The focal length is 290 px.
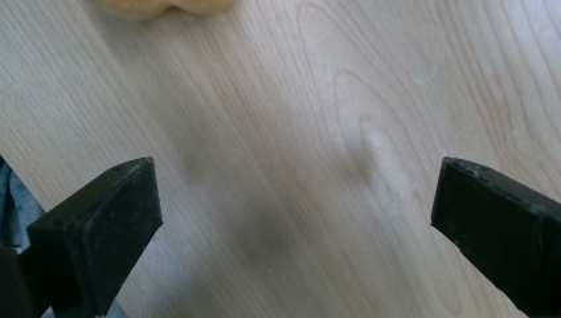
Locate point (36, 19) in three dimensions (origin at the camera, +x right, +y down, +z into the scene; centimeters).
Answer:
(-8.8, -5.0, 10.3)

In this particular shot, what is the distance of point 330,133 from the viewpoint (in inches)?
4.59

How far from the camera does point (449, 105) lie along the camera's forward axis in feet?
0.392

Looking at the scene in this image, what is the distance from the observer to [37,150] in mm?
109

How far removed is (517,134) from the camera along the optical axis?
0.123m

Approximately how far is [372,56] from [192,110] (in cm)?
7.4

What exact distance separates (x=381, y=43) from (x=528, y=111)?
0.234 ft

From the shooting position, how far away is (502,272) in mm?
66

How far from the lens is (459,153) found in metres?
0.122

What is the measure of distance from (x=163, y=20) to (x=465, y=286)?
16.9 cm

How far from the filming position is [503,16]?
117 millimetres

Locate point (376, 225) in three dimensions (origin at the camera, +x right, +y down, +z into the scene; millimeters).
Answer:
(41, 29, 122)

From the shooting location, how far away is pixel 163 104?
4.35 inches
